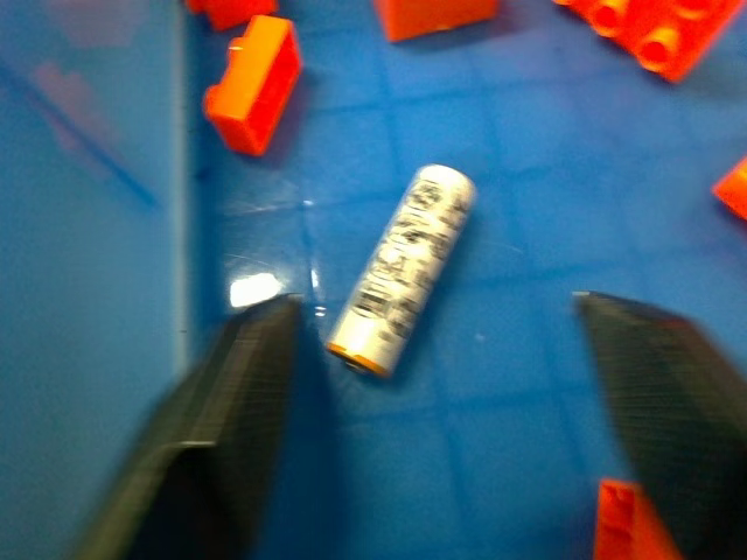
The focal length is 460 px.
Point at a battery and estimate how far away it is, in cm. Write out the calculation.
Position in the image: (403, 267)
Edge pixels: (355, 365), (453, 169)
Size in the image = sqrt((453 - 355)^2 + (365 - 169)^2) = 219 px
Physical size ≈ 4.9 cm
Depth = focal length * physical size / size in the image = 460 * 4.9 / 219 = 10.3 cm
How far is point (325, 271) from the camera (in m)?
0.107
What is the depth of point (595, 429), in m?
0.094
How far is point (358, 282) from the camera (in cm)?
10.7
